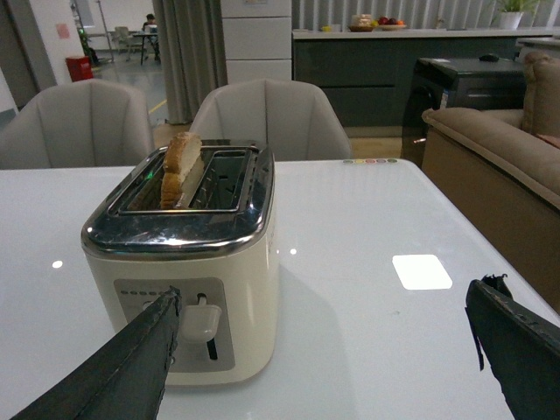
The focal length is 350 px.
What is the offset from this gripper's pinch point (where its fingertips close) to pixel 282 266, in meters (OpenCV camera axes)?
(-0.007, 0.056, 0.422)

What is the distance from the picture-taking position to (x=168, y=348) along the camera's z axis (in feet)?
0.298

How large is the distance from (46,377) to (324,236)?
414 mm

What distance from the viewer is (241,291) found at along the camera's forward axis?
27.7 cm

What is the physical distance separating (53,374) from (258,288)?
264mm

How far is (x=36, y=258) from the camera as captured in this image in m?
0.549

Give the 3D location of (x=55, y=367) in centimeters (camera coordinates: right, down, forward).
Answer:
(-24.9, 17.0, 38.0)

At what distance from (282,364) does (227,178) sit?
8.89 inches

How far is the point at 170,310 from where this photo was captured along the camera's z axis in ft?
0.304

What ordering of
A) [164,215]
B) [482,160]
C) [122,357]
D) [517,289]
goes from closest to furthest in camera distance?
[122,357] < [164,215] < [517,289] < [482,160]

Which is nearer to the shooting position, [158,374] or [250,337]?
[158,374]

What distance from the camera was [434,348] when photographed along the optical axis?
1.291ft

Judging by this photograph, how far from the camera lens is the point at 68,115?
1.032 meters

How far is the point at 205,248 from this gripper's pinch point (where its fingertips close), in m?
0.162

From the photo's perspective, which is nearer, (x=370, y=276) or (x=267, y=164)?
(x=267, y=164)

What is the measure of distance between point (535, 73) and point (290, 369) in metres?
1.680

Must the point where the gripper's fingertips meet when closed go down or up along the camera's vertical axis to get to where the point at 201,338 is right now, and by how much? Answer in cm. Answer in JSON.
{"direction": "down", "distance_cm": 6.5}

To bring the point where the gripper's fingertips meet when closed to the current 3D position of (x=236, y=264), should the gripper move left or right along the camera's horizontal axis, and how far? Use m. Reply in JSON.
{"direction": "left", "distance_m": 0.041}

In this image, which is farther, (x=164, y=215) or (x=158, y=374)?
(x=164, y=215)

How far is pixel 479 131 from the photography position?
4.239ft

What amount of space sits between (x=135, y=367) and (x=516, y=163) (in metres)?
1.278

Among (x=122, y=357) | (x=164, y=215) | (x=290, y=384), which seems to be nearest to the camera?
(x=122, y=357)

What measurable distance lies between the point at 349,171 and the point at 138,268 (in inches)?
25.03

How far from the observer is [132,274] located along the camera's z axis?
257 mm

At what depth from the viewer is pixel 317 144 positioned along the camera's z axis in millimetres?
1001

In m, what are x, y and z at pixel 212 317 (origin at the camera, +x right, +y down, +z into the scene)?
(-0.051, 0.076, 0.255)

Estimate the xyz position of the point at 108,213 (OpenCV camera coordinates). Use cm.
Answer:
(-14.3, -0.1, 28.6)
